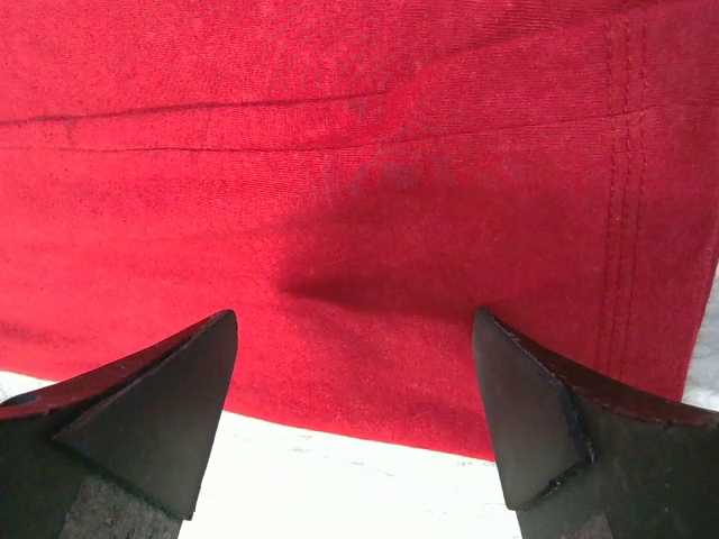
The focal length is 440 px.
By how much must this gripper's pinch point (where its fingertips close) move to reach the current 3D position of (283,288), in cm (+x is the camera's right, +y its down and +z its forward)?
(-2.6, -1.1, 1.5)

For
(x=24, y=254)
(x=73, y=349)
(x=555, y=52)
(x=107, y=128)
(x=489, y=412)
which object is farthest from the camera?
(x=73, y=349)

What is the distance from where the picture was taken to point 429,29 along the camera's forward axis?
0.115m

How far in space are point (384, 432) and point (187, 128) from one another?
138 millimetres

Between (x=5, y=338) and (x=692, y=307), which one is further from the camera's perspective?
(x=5, y=338)

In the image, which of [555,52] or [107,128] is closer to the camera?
[555,52]

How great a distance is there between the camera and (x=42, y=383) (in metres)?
0.262

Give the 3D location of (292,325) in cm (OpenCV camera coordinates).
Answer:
(-2.9, 2.2, 17.0)

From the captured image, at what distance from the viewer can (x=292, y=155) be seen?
0.462ft

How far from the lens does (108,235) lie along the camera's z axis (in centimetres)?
18.3

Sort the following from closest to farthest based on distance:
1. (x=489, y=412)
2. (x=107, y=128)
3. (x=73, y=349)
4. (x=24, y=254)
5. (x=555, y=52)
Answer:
1. (x=555, y=52)
2. (x=489, y=412)
3. (x=107, y=128)
4. (x=24, y=254)
5. (x=73, y=349)

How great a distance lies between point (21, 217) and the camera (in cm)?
19.4

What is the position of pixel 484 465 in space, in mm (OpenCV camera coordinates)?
(48, 82, 181)

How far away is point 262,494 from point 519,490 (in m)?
0.187

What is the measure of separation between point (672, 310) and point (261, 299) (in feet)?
0.447

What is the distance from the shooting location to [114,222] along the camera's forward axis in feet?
0.586

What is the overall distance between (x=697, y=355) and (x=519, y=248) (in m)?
0.064

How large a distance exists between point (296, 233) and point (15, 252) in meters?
0.155

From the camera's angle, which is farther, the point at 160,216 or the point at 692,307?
the point at 160,216

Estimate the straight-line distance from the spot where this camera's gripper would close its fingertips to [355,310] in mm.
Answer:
11

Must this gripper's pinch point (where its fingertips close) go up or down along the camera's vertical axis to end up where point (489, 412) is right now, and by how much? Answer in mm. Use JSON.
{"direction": "down", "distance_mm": 24}

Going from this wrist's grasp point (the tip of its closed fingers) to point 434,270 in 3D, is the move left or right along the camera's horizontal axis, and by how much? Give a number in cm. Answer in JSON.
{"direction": "right", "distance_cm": 2.7}

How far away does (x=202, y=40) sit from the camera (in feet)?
0.446

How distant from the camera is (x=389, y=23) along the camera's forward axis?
0.117 meters

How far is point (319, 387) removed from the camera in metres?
0.180

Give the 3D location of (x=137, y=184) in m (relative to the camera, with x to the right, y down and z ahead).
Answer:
(-0.088, -0.032, 0.167)
